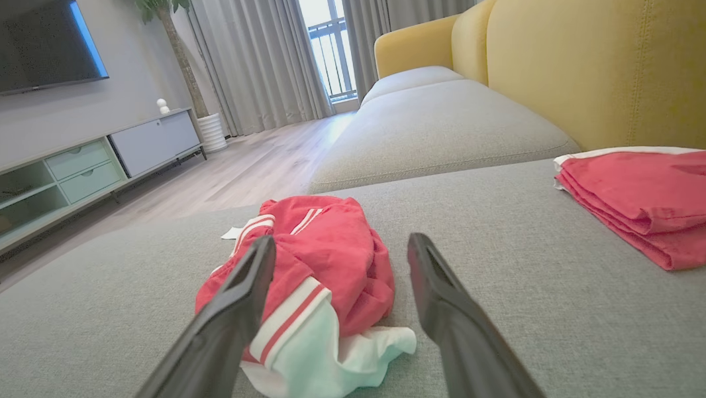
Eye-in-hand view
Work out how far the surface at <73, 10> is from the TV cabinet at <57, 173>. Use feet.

4.5 ft.

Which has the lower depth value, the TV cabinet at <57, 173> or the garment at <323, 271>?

The garment.

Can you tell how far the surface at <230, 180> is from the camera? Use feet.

7.4 ft.

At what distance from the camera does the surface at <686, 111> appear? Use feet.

1.7 ft.

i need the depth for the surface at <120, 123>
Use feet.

8.7 ft.

